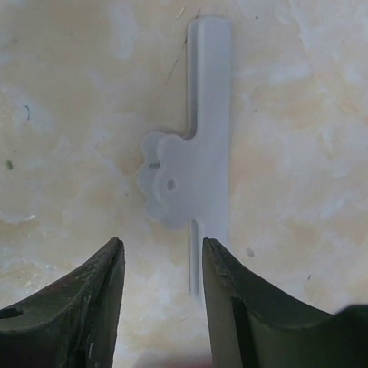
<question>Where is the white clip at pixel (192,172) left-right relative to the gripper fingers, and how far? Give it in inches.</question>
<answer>Right 0.5in</answer>
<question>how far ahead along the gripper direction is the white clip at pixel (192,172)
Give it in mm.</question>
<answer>41mm</answer>
